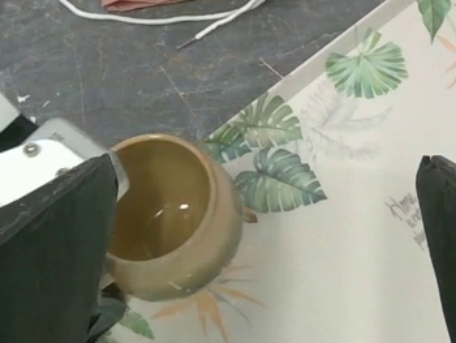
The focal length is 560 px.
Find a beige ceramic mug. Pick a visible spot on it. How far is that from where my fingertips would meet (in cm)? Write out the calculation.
Where the fingertips would meet: at (264, 167), depth: about 15.0 cm
Beige ceramic mug: at (179, 213), depth: about 40.5 cm
Forward = object depth - fingertip depth = 40.5 - 15.0 = 25.5 cm
Right of the fingertips: about -6.4 cm
Down from the fingertips: about 6.2 cm
Total distance = sqrt(forward^2 + right^2 + down^2) = sqrt(25.5^2 + (-6.4)^2 + 6.2^2) = 27.0 cm
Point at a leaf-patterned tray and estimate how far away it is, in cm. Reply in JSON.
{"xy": [309, 337], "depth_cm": 37.9}
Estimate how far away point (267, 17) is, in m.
0.521
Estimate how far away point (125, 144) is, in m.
0.349
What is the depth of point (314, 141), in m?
0.452
